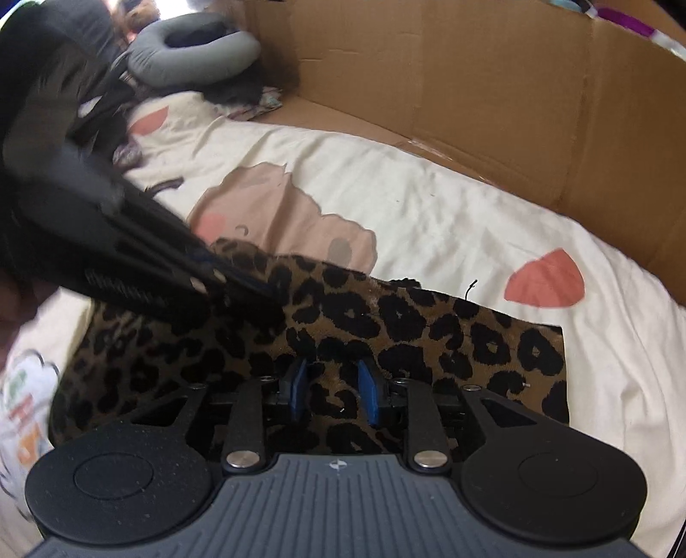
The camera depth at the grey neck pillow @ (193,56) is forty-one centimetres.
Of the cream bedsheet @ (429,205) and the leopard-print garment @ (407,326), the one sitting further away is the cream bedsheet.
The leopard-print garment @ (407,326) and the grey neck pillow @ (193,56) are fifty-eight centimetres apart.
Looking through the camera, the spot at pixel (463,433) is about seven centimetres away.
Taking depth into account, the cream bedsheet @ (429,205) and the spot at pixel (425,342) are sixteen centimetres apart.
In this image, the depth of the spot at pixel (415,321) is roughly sixteen centimetres.
